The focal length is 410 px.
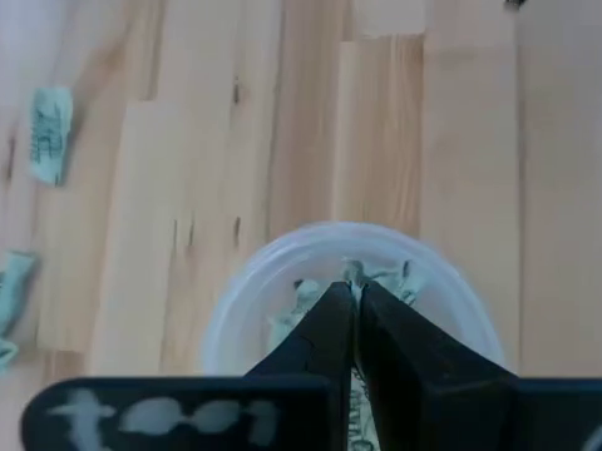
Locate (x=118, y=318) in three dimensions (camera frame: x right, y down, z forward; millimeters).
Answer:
(-100, 52, 227)

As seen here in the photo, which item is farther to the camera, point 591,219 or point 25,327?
point 25,327

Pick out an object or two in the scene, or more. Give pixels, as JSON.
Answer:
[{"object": "small wrapper", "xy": [353, 268]}, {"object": "clear plastic cup", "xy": [232, 328]}]

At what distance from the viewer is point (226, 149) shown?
8.94 inches

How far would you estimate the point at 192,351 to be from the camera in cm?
21.2

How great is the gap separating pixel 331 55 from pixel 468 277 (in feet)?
0.445

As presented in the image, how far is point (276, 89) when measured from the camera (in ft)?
0.738

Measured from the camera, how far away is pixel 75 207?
0.248m

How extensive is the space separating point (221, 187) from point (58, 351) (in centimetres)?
13.2

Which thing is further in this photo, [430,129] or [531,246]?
[430,129]

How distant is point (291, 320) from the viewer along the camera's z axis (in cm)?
16.2

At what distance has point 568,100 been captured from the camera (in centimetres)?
18.2

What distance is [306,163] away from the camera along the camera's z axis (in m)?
0.213

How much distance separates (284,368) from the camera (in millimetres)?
61

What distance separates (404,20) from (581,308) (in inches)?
6.47

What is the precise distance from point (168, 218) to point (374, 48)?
0.475 feet

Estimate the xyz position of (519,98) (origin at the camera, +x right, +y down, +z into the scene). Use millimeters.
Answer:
(105, -61, 188)

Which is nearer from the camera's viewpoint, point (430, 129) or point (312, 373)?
point (312, 373)
